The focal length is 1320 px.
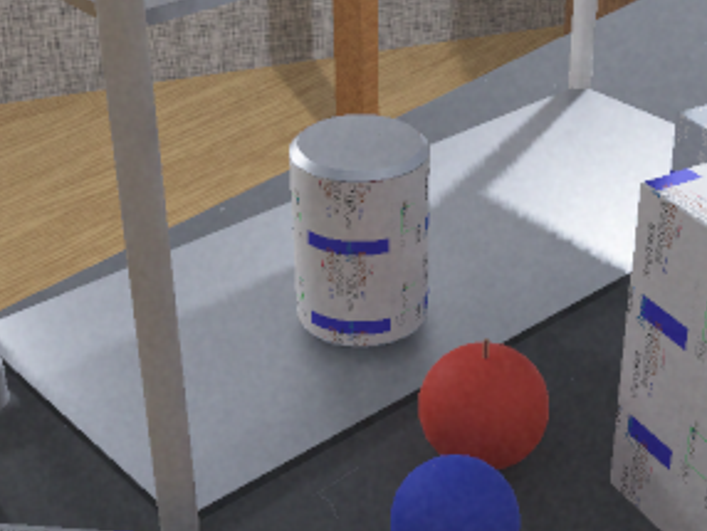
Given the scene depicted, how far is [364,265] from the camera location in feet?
2.278

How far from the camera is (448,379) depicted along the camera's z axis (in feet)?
2.050

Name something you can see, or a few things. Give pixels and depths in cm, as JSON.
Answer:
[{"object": "ball", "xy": [456, 522], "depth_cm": 55.1}]

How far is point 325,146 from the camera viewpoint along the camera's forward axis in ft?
2.272

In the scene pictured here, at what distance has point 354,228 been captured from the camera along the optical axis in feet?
2.240

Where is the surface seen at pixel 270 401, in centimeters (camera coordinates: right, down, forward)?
(-4.2, 7.0, 69.0)

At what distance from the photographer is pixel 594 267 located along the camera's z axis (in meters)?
0.792

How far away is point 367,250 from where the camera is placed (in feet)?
2.263

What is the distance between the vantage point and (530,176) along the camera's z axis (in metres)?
0.893

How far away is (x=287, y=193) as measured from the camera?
2.926ft
